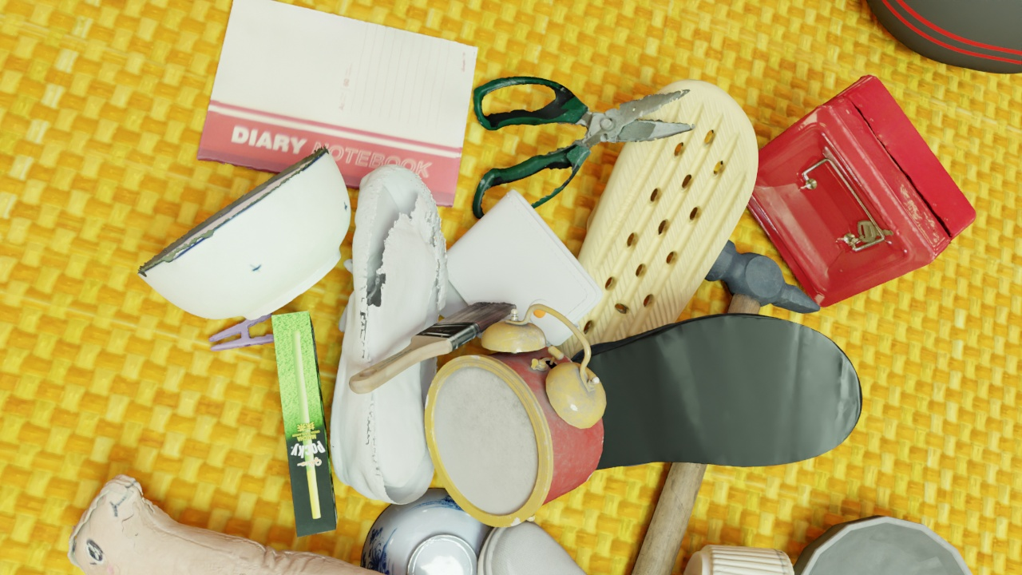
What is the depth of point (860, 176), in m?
0.583
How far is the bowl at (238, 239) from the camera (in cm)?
52.2
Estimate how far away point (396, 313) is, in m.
0.510
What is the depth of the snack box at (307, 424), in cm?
52.8
